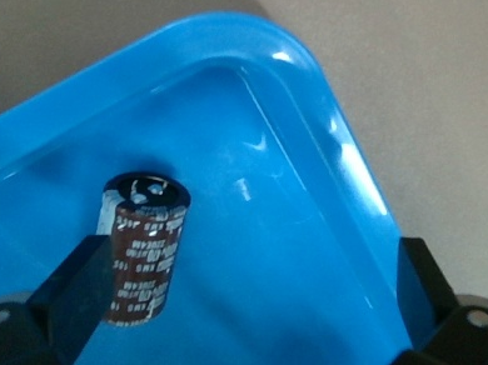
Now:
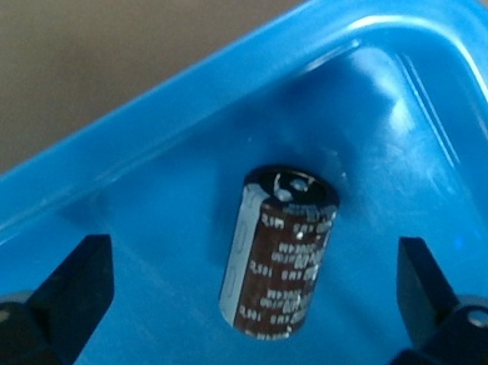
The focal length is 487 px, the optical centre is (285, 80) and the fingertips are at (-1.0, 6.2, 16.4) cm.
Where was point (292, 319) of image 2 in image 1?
[148, 306]
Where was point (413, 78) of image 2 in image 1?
[259, 100]
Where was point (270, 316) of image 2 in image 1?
[128, 305]
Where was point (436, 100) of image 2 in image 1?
[278, 121]
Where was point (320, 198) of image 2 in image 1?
[173, 199]
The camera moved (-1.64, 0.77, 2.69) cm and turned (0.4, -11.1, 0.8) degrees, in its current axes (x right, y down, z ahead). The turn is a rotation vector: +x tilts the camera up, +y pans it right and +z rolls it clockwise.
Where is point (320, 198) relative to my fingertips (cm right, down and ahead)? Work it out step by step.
Same point in image 1: (173, 199)
Lens distortion: small
Without the rotation = (173, 199) rotated by (-0.4, 11.1, -0.8) degrees = (271, 201)
Parallax in x = 271 - 320 = -49 px
Pixels from centre = 271 - 285 = -14 px
Depth = (focal length * move right - pixels from centre * move ahead) / parallax = (487 * (-1.64) - (-14) * 2.69) / (-49) = (-798.68 - (-37.66)) / (-49) = -761.02 / (-49) = 15.5 cm
Right of the camera = (x - centre x) * depth / focal length = (320 - 285) * 15.5 / 487 = 1.1 cm
Down from the camera = (y - centre y) * depth / focal length = (198 - 80) * 15.5 / 487 = 3.8 cm
Offset = (right, down, depth) - fingertips = (1.1, 3.8, 15.5) - (-1.0, 6.2, 16.4) = (2.1, -2.4, -0.9) cm
Between the fingers? no
